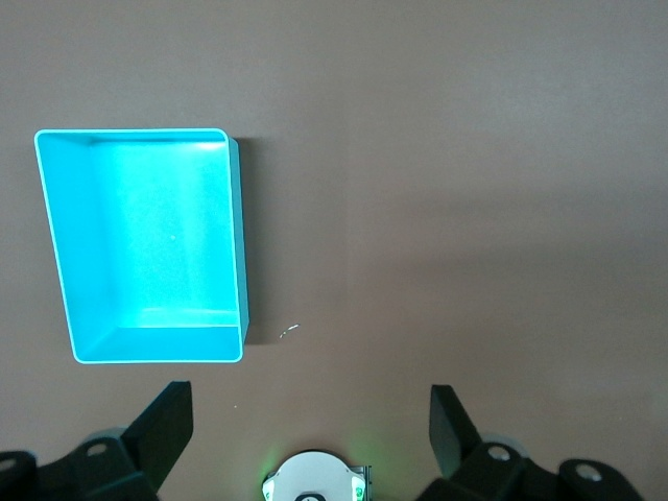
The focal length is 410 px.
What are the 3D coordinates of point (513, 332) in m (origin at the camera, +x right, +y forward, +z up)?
(0.299, 0.686, -0.132)

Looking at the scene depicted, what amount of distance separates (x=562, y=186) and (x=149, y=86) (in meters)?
0.637

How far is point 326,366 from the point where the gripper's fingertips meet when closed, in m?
0.545

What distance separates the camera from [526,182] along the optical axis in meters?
0.624

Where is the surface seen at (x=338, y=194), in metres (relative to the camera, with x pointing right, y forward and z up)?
(0.002, 0.622, 0.093)

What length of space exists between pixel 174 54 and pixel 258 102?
0.434ft

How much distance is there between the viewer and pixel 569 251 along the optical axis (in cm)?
65.3

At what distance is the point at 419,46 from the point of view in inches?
22.56

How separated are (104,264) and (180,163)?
8.08 inches

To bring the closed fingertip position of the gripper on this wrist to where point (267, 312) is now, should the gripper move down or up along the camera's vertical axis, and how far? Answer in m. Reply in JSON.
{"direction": "down", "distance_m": 0.033}

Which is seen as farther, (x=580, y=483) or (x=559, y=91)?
(x=559, y=91)

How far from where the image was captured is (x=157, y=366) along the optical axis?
0.686 meters

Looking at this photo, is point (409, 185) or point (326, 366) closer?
point (409, 185)

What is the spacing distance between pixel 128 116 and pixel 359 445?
0.665 m

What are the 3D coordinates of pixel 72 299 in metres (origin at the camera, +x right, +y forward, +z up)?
(-0.381, 0.577, -0.063)

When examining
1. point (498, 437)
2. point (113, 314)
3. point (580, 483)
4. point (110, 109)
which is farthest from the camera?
point (498, 437)

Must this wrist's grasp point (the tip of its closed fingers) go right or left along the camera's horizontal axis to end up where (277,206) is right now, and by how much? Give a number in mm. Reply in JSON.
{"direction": "left", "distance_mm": 82}

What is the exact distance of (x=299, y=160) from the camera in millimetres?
608

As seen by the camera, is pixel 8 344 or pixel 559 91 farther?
pixel 8 344

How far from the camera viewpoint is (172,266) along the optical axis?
2.112ft

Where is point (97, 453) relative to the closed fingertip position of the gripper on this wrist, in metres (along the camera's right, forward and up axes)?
(-0.051, -0.062, 0.012)

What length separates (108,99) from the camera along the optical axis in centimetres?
58.1

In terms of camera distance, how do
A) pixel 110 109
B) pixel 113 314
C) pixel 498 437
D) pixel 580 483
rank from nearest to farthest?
pixel 580 483 → pixel 110 109 → pixel 113 314 → pixel 498 437

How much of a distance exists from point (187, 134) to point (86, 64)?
19.6 centimetres

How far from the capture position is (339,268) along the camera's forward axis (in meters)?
0.651

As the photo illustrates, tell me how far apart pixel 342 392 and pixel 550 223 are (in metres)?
0.445

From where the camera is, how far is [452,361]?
2.286ft
